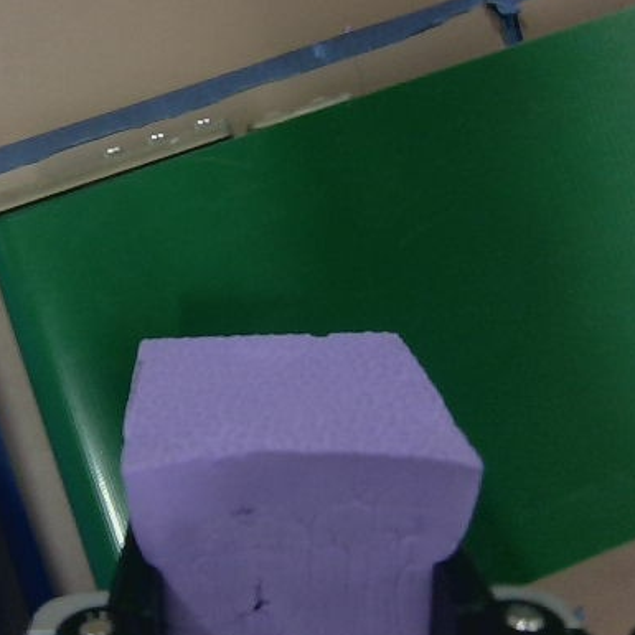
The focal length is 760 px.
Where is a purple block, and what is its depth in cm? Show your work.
Pixel: (294, 500)
Edges: (127, 503), (475, 503)
Size in pixels = 475 − 127 = 348 px
Actual size ≈ 6.0 cm
Distance = focal length × actual size ÷ size in pixels = 760 × 6.0 ÷ 348 = 13.1 cm
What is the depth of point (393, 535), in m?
0.132
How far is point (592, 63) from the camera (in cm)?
23.1
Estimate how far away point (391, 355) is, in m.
0.164
